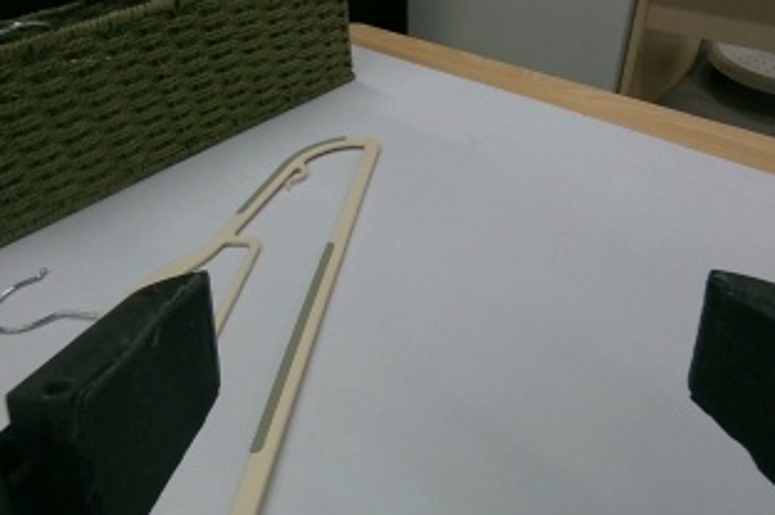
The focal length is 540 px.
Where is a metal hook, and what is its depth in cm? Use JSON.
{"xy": [53, 315], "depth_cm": 31.9}
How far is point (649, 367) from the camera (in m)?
0.268
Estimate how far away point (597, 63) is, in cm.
147.0
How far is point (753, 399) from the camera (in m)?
0.082
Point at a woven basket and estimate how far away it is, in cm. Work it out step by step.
Pixel: (35, 122)
Opposite edges: (93, 18), (140, 177)
Apparent span = √((140 - 93)² + (177 - 18)²) = 166 px
Actual span ≈ 11.6 cm
Distance = focal length · actual span / apparent span = 540 · 11.6 / 166 = 37.7 cm
